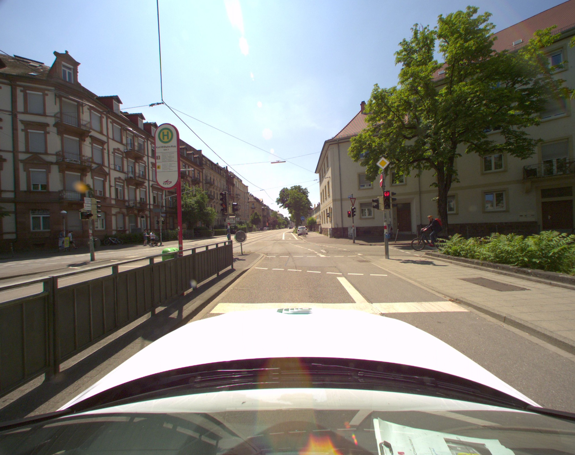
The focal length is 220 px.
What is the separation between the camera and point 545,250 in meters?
5.35

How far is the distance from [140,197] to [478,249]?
3696 cm

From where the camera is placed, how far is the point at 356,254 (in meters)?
11.5

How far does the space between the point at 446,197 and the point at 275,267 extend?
18004 mm

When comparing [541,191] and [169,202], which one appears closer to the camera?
[541,191]

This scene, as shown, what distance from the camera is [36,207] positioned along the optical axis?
20183 millimetres

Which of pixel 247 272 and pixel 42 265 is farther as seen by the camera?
pixel 42 265

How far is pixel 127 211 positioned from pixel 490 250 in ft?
114

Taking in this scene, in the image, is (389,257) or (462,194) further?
(462,194)

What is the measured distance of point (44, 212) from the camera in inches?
810

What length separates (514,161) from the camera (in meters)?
16.1

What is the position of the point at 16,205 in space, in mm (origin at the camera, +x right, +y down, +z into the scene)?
(-25295, -1877, 19773)

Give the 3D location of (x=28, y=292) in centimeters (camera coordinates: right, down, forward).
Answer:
(-696, 174, 570)

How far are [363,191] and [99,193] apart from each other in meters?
29.5

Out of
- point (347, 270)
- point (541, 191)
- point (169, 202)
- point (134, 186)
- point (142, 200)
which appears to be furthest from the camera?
point (169, 202)

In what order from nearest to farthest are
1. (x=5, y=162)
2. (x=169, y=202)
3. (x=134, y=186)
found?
(x=5, y=162), (x=134, y=186), (x=169, y=202)

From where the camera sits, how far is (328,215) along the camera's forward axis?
26.9 meters

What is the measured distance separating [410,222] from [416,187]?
333 centimetres

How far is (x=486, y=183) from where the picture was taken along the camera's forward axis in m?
17.1

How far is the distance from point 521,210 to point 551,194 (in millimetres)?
1818

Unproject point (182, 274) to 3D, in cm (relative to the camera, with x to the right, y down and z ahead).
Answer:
(-224, 98, 444)

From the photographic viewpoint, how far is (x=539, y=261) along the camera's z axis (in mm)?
5421

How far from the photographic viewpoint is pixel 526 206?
1572cm
